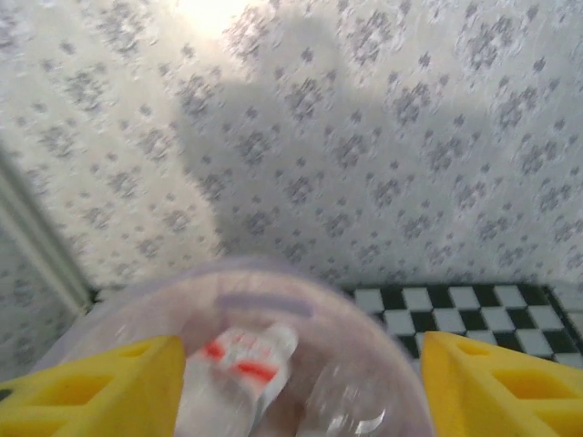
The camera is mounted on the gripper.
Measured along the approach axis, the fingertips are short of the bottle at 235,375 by 9.5 cm.
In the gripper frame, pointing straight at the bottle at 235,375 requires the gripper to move down.
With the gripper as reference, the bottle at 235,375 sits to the left.
